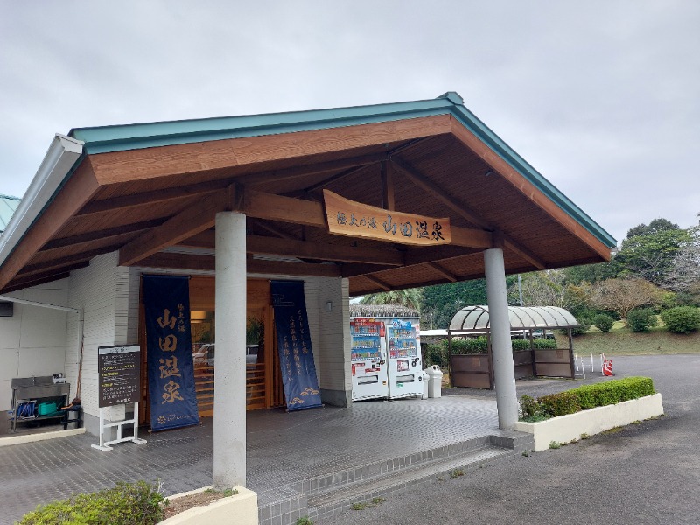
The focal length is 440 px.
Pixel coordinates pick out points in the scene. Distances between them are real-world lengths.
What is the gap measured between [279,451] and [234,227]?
10.1 feet

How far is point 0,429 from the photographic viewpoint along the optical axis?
7.79m

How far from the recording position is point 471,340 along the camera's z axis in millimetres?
16562

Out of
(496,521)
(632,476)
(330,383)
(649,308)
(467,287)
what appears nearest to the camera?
(496,521)

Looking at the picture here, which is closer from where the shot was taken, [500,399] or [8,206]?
[500,399]

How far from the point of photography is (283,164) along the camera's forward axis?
14.2 ft

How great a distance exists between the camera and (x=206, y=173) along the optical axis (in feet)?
12.2

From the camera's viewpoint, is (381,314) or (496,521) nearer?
(496,521)

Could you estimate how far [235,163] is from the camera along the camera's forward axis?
353 centimetres

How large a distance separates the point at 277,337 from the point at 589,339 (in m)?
27.2

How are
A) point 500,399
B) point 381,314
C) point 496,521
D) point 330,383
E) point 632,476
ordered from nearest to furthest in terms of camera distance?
point 496,521 → point 632,476 → point 500,399 → point 330,383 → point 381,314

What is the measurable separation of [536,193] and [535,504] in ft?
12.2

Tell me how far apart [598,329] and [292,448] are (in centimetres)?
2978

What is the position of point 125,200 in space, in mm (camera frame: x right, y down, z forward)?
(-1908, -524, 3764)

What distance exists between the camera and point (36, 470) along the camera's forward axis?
17.3ft

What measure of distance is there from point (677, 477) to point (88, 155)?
21.6ft

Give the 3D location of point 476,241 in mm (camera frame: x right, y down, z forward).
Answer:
(1893, -321, 6629)

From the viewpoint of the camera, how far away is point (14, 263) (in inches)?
209

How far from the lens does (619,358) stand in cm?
2356

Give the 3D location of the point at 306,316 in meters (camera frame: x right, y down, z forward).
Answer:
(-0.92, 1.15, 9.45)

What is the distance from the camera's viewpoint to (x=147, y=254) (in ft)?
19.2

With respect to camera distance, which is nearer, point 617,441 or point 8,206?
point 617,441

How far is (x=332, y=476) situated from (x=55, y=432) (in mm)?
5232
